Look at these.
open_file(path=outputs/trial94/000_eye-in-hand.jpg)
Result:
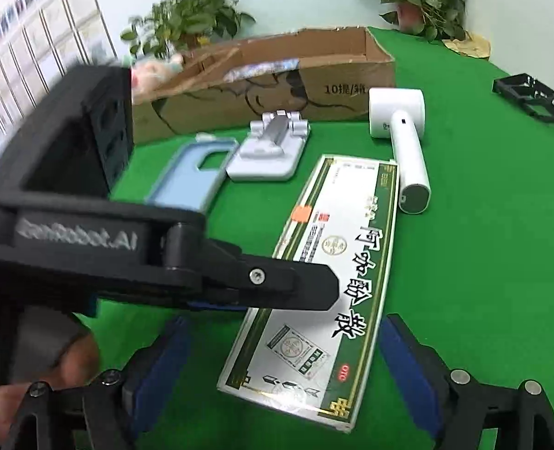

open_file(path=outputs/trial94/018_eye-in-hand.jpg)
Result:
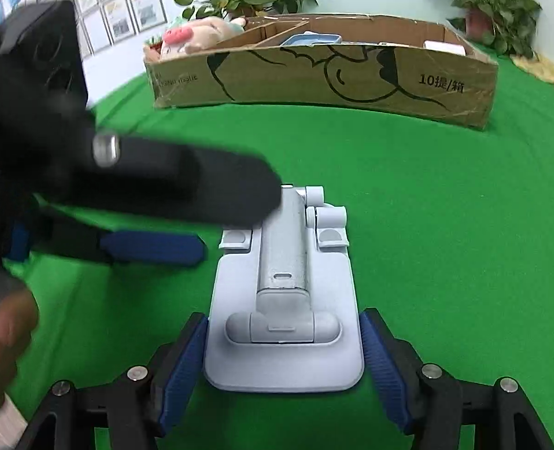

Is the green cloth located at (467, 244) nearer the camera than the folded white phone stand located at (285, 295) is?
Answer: No
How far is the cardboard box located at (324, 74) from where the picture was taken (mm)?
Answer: 265 mm
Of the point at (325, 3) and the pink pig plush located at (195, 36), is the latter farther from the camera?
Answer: No
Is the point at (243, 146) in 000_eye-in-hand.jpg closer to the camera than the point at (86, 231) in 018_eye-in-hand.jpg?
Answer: No
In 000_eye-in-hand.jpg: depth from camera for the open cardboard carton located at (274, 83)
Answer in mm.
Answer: 310 mm
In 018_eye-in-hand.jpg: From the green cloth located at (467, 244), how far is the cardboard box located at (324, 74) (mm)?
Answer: 217 mm
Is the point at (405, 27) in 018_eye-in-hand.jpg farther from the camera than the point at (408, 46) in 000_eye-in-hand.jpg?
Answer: No
